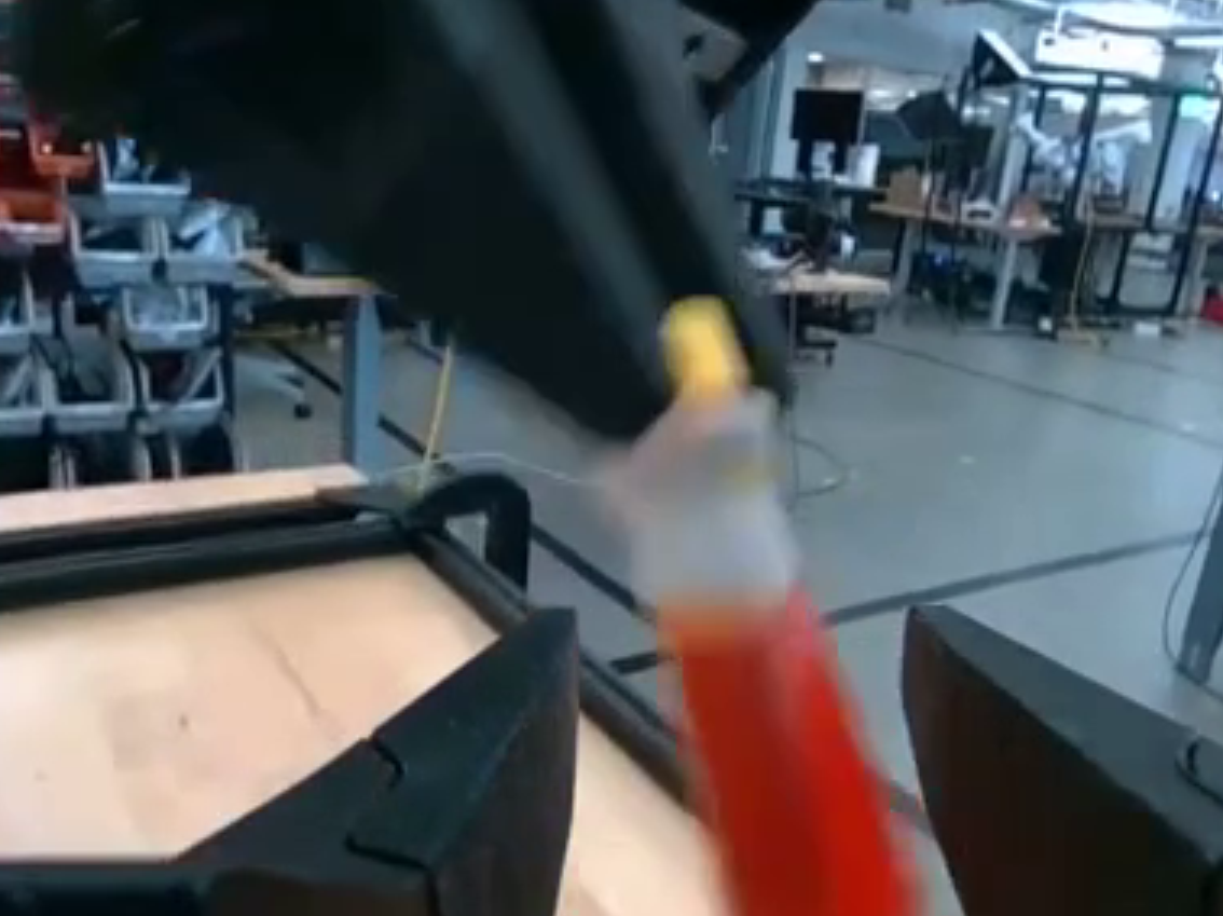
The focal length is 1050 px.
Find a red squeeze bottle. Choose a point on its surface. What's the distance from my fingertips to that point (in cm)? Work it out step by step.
Where the fingertips would meet: pixel (737, 645), depth ≈ 10.9 cm
Red squeeze bottle: pixel (794, 804), depth ≈ 9.8 cm
Forward = object depth - fingertip depth = 9.8 - 10.9 = -1.1 cm
Right of the fingertips ≈ 0.4 cm
Down from the fingertips ≈ 1.3 cm
Straight-line distance = √(forward² + right² + down²) = √((-1.1)² + 0.4² + 1.3²) = 1.7 cm
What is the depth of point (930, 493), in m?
3.627
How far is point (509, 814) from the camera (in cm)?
7.4
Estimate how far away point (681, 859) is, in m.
0.426
